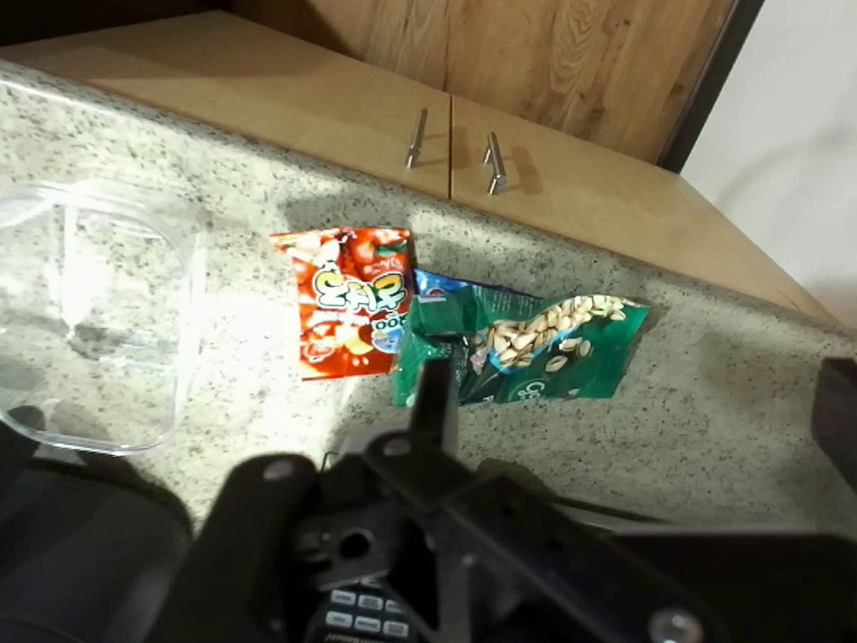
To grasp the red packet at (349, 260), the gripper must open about 9.0 cm.
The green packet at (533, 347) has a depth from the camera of 51.0 cm.
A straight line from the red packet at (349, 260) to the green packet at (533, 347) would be 15.5 cm long.
